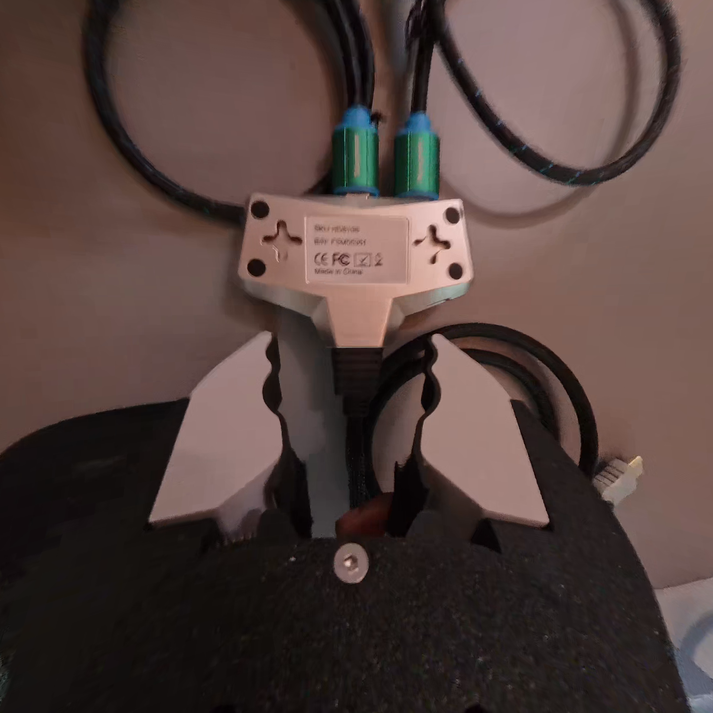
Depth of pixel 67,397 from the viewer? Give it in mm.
135 millimetres
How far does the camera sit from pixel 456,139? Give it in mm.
144 millimetres
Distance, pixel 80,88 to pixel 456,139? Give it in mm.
164 millimetres
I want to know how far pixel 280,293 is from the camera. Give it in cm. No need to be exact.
12 centimetres
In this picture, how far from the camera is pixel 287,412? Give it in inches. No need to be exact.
6 inches
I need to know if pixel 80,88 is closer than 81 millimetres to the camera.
No
